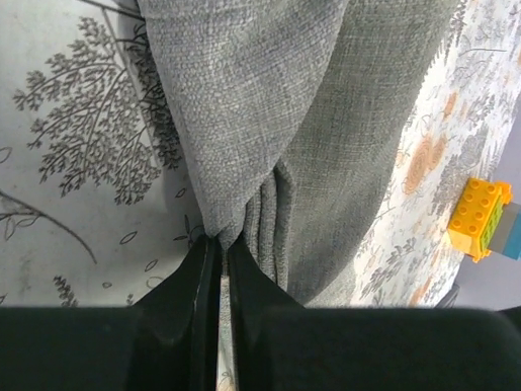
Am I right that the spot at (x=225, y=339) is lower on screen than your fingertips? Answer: Yes.
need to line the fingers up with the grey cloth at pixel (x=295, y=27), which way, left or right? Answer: Right.
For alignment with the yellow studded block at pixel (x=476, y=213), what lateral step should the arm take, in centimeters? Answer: Right: 26.9 centimeters.
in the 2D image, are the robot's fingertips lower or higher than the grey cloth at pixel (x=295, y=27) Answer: Lower.
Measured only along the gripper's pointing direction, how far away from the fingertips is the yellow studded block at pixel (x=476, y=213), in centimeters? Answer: 19.3 centimeters.
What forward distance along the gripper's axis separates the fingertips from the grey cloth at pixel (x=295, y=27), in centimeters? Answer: 2.4 centimeters.
